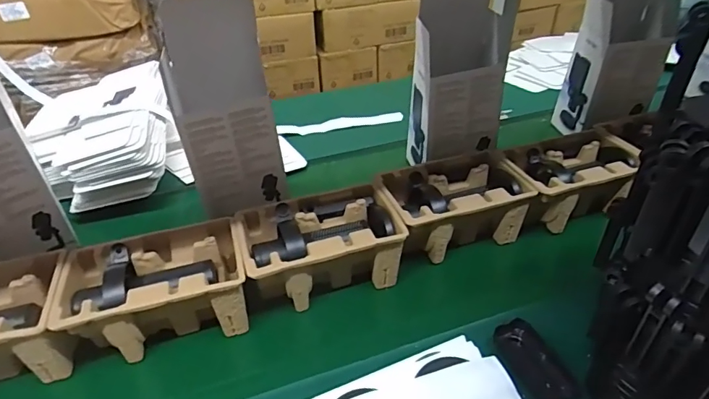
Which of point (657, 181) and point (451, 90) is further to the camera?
point (451, 90)

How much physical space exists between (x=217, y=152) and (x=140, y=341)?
0.976 feet

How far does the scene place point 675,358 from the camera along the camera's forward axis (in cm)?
39.2

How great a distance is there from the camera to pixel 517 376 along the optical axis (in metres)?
0.56

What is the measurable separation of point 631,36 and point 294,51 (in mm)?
1269

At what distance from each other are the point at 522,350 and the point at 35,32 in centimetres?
184.5

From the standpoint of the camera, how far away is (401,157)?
38.84 inches

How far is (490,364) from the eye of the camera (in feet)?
1.65

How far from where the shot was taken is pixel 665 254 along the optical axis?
37.5 cm

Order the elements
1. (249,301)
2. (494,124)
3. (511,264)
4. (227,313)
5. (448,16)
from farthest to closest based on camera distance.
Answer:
(448,16) > (494,124) > (511,264) > (249,301) > (227,313)

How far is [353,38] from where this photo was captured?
192.8 cm

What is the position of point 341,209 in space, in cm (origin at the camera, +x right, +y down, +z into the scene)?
(-2.0, 1.6, 70.5)

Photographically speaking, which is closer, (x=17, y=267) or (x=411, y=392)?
(x=411, y=392)

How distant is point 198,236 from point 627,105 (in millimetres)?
879

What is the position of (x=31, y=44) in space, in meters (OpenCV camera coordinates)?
(-1.138, -0.547, 1.611)

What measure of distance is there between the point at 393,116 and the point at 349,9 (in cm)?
90.2

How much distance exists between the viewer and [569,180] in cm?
74.3

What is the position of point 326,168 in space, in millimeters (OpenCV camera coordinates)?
(-59, -67, 973)

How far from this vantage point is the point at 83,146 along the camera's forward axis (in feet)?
2.91

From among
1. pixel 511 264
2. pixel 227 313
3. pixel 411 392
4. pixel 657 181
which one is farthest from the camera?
pixel 511 264

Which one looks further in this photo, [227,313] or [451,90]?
[451,90]

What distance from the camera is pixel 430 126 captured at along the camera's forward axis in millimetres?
827

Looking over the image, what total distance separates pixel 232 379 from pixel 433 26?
31.08 inches
